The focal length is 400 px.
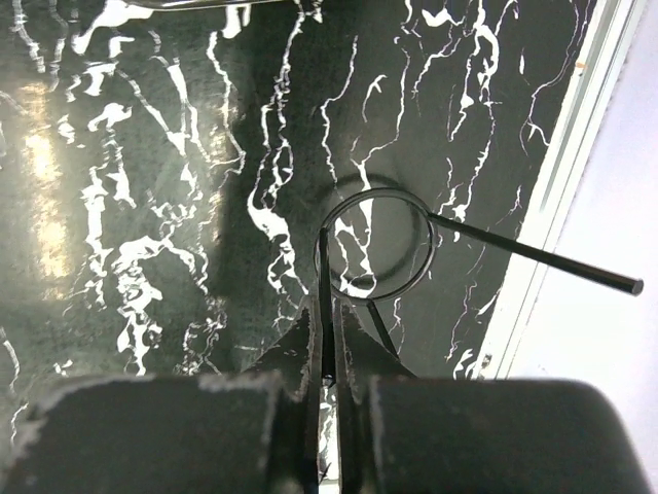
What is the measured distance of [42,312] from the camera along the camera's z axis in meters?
0.249

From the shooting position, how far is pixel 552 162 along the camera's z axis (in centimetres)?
27.2

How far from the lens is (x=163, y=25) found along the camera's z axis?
202mm

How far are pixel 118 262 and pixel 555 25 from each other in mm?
300

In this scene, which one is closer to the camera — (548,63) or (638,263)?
(548,63)

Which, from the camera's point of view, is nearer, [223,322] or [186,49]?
[186,49]

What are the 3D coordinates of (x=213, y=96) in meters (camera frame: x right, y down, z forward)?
(-0.066, -0.085, 0.219)

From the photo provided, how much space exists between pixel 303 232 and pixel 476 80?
14.0cm

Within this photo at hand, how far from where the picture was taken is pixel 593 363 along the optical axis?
303 mm

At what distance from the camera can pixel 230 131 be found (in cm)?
22.8

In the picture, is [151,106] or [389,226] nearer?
[151,106]

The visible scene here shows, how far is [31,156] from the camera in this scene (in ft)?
0.704

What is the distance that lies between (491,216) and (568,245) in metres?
0.069

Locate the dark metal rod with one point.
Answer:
(531,250)

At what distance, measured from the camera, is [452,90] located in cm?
24.2

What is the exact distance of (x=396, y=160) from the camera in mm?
252

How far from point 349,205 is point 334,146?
1.48 inches

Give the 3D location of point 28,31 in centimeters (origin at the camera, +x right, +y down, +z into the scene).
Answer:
(-14.8, -10.7, 19.4)
